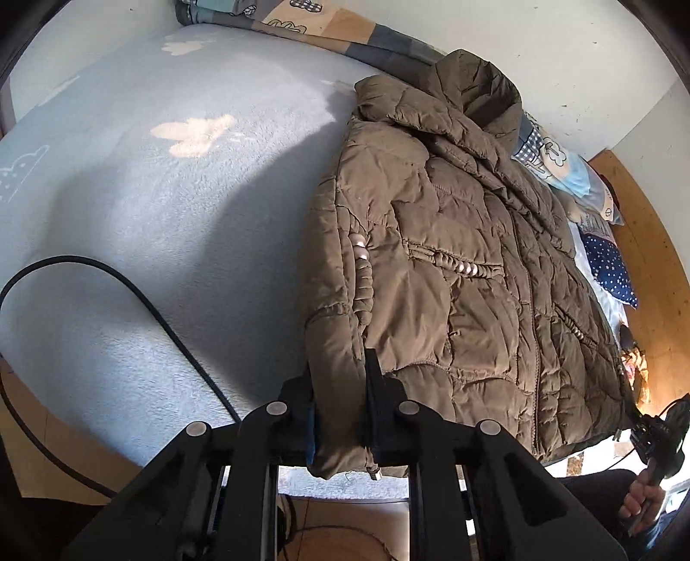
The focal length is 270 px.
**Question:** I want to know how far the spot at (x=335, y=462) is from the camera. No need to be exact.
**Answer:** 0.08 m

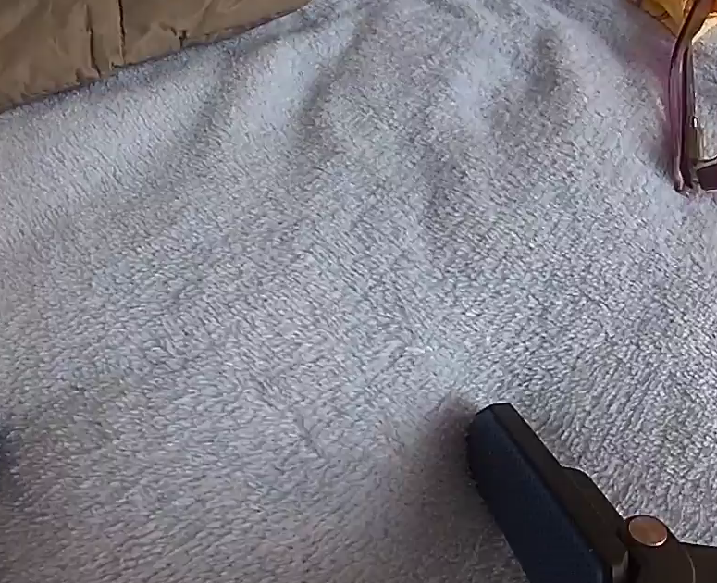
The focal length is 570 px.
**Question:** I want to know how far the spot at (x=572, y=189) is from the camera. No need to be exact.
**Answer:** 0.14 m

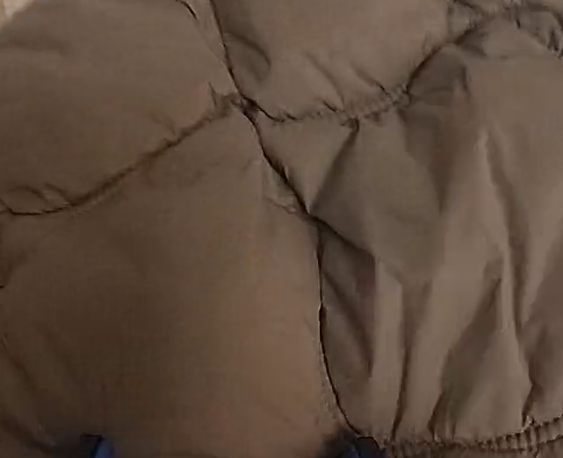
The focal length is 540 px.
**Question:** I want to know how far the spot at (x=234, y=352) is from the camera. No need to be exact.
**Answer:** 0.12 m

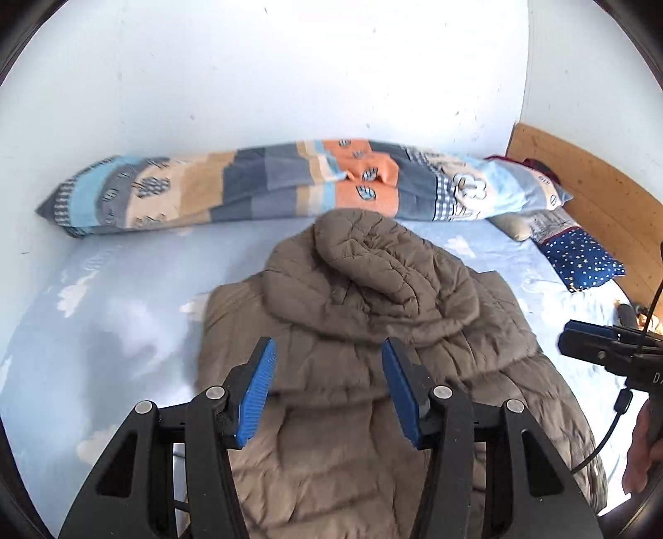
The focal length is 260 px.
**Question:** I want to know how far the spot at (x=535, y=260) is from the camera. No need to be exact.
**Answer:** 0.59 m

